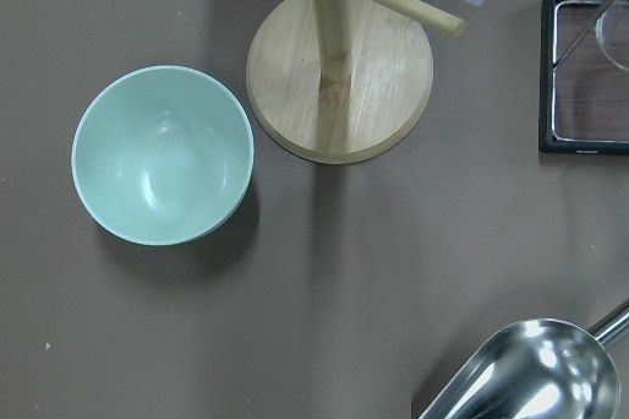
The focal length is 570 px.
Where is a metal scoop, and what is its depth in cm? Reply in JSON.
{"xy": [535, 397], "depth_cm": 40.5}
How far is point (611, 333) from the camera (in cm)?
38.4
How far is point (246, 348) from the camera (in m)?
0.446
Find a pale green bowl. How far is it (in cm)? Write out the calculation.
Pixel: (162, 152)
Edges: (72, 155), (252, 155)
Size in pixels = 252 - 72 = 180 px
Actual size: about 13.2 cm
Distance = focal length * actual size / size in pixels = 570 * 13.2 / 180 = 41.8 cm
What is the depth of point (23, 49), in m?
0.488
